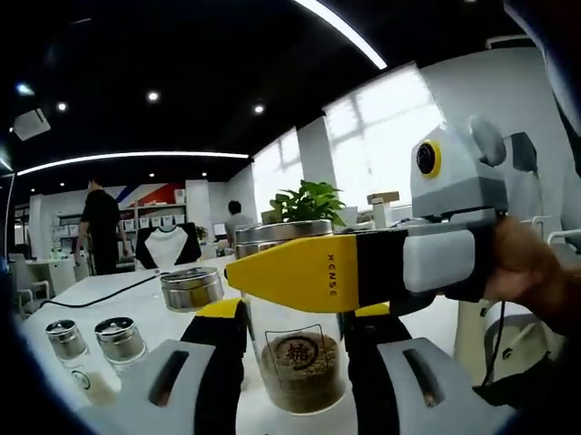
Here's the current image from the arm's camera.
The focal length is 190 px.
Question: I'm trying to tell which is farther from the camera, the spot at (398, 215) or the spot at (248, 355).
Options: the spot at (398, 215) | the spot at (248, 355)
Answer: the spot at (398, 215)

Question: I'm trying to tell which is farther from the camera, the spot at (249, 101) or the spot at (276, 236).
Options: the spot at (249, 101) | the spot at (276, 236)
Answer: the spot at (249, 101)

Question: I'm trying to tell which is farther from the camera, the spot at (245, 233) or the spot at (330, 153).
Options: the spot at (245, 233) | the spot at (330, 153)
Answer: the spot at (330, 153)

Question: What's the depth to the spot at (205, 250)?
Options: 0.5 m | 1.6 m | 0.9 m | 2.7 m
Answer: 2.7 m

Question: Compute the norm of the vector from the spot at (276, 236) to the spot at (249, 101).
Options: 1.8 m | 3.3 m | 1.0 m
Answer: 3.3 m

